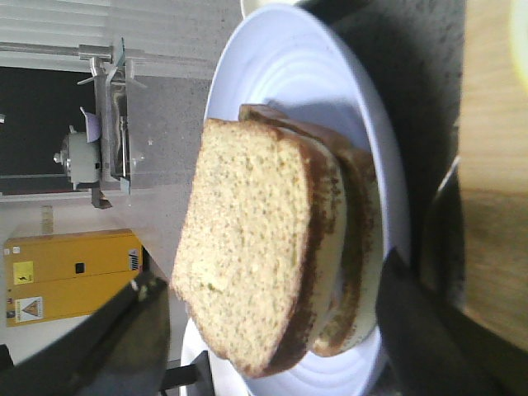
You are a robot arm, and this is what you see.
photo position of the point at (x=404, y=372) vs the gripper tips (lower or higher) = lower
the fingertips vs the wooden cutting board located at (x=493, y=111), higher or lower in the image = lower
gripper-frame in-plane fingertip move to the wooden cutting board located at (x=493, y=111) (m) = right: 0.063; up: 0.050
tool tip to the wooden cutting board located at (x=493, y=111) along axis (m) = 0.019
